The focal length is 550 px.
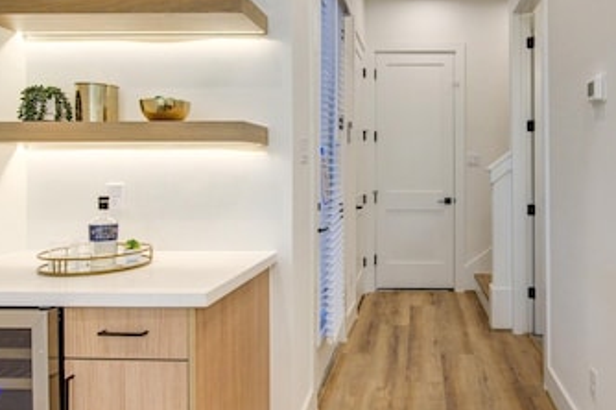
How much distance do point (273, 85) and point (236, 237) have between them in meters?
0.63

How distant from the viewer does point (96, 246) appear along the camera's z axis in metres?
2.07

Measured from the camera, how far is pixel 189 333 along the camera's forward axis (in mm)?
1676

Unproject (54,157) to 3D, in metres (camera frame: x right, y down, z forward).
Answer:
(-1.01, -0.20, 2.46)

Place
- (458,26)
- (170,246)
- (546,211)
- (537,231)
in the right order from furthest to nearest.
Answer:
(458,26)
(537,231)
(546,211)
(170,246)

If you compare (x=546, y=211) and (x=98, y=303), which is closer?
(x=98, y=303)

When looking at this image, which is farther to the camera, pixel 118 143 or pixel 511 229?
pixel 511 229

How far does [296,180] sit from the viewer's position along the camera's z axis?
233 centimetres

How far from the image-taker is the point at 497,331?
402 cm

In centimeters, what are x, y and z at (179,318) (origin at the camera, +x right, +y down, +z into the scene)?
(-35, 32, 168)

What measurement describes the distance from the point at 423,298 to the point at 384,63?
2.28 metres

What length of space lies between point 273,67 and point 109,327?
1.14 m

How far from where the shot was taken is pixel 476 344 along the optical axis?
12.4ft

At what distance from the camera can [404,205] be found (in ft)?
17.6

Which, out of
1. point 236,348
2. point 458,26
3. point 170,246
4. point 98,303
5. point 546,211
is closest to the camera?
point 98,303

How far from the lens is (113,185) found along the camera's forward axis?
7.30 feet

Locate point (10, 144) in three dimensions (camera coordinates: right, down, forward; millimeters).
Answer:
(-1160, -247, 2426)

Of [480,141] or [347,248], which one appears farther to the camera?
[480,141]

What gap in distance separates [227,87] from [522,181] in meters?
2.44

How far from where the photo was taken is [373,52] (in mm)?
5293

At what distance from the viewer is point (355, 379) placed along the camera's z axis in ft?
10.7

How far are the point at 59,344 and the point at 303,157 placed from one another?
1148mm

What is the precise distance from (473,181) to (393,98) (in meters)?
1.13
